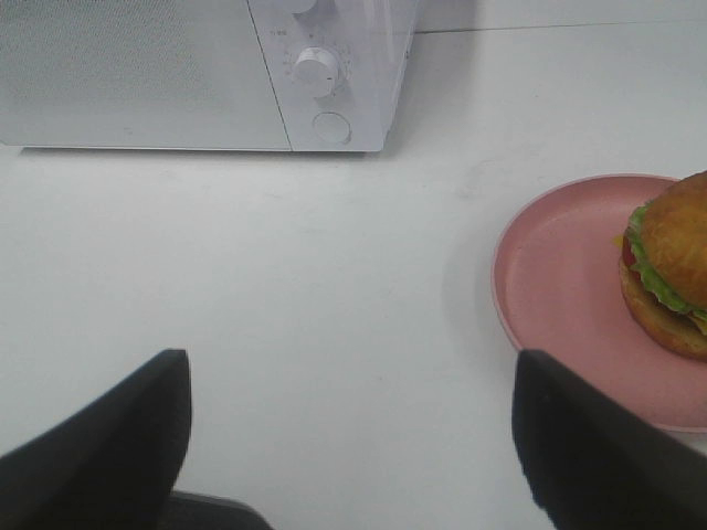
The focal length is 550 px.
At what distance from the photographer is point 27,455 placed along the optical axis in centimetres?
7.6

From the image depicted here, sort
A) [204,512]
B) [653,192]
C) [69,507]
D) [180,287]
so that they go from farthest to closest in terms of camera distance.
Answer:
[180,287] > [653,192] > [204,512] > [69,507]

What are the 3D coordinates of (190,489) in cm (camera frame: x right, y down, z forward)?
(-10.7, 16.2, 36.5)

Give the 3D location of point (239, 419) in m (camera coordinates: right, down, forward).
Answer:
(-0.081, 0.124, 0.390)

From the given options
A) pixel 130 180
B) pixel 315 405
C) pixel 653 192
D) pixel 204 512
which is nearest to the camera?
pixel 204 512

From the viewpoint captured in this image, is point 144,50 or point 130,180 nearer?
point 144,50

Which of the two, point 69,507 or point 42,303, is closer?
point 69,507

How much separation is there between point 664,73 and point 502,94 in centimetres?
16.4

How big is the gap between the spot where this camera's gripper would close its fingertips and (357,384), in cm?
28.2

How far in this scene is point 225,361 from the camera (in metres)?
0.42

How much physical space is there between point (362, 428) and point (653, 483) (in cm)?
31.6

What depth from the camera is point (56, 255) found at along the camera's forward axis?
0.53 metres

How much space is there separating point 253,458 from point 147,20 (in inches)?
14.25

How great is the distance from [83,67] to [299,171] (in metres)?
0.22

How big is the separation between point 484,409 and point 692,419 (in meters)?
0.12

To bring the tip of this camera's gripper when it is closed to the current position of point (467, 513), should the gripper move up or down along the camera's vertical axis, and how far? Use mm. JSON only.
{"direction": "down", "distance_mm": 129}

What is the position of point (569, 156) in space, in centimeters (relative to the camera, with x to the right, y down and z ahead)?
(20.0, -8.1, 51.4)

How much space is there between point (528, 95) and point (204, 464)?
46.5 centimetres

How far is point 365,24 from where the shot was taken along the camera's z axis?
0.43 meters

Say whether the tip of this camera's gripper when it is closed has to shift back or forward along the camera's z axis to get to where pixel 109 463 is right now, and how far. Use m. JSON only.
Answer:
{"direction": "back", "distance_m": 0.040}

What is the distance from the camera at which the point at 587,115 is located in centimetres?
54.8

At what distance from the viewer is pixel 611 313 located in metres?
0.39

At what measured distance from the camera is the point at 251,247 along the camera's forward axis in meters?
0.50

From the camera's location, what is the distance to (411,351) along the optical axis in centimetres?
40.5

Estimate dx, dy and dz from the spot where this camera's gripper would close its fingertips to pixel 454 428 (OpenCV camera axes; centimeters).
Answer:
(6.6, 9.0, 24.3)

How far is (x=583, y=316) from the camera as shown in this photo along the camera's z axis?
0.39m
